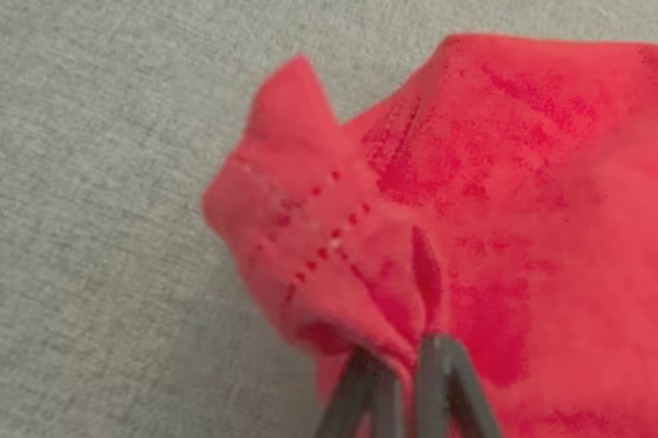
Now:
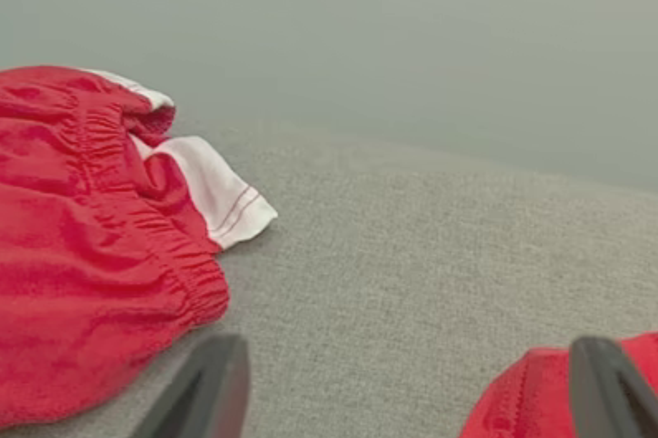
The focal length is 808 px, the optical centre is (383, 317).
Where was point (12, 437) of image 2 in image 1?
out of view
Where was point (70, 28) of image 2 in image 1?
out of view
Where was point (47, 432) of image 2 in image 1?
out of view
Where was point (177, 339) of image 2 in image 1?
out of view
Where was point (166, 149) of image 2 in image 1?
out of view
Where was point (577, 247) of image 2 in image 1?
out of view
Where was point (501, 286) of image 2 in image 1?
out of view
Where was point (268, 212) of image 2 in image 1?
out of view
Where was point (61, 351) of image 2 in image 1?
out of view
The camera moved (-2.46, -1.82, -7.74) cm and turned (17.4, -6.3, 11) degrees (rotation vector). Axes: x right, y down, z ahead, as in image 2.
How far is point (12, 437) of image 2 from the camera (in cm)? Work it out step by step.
Same point in image 1: out of view, so can't triangulate
Depth: about 23.0 cm
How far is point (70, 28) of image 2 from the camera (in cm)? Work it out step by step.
Same point in image 1: out of view, so can't triangulate
Depth: about 70.6 cm
